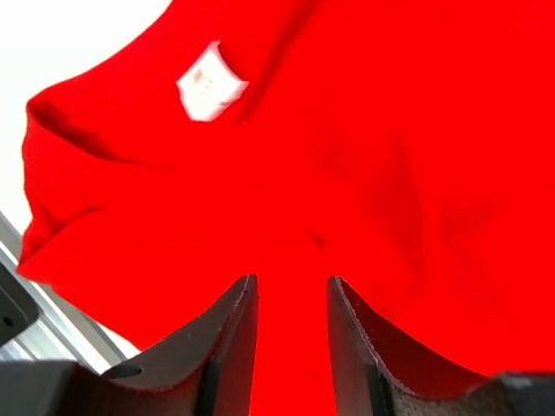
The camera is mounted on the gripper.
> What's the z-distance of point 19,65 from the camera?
21.5cm
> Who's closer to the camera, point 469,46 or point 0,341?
point 469,46
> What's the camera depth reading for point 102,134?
20.9cm
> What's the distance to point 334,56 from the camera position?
16.9cm
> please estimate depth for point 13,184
24.2cm
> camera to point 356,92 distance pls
17.2cm
